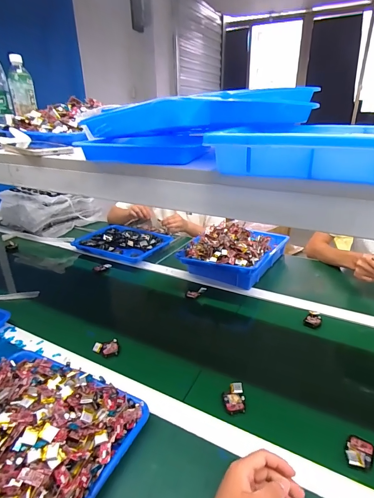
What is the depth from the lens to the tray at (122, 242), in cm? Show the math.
Edges: (72, 244), (173, 238)
True span across the line of sight ≈ 40.3 cm
Apparent span = √((173 - 72)² + (244 - 238)²) = 101 px
Focal length ≈ 300 px
Distance from the camera = focal length · true span / apparent span = 300 · 40.3 / 101 = 119.7 cm
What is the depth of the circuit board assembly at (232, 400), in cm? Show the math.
Edges: (234, 382), (234, 414)
True span across the line of sight ≈ 5.9 cm
Apparent span = 414 - 382 = 32 px
Distance from the camera = focal length · true span / apparent span = 300 · 5.9 / 32 = 55.3 cm
